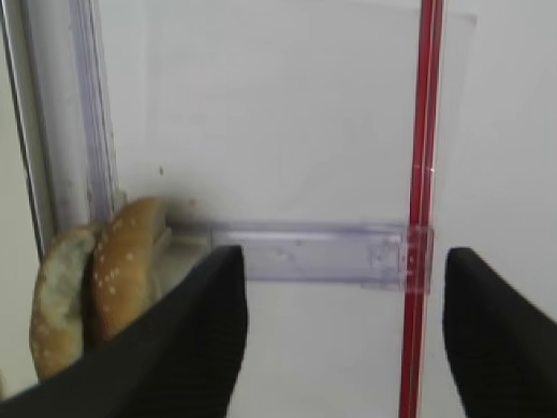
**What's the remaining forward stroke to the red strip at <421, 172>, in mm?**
144

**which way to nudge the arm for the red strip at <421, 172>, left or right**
right

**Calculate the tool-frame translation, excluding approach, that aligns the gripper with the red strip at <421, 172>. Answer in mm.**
right by 39 and down by 38

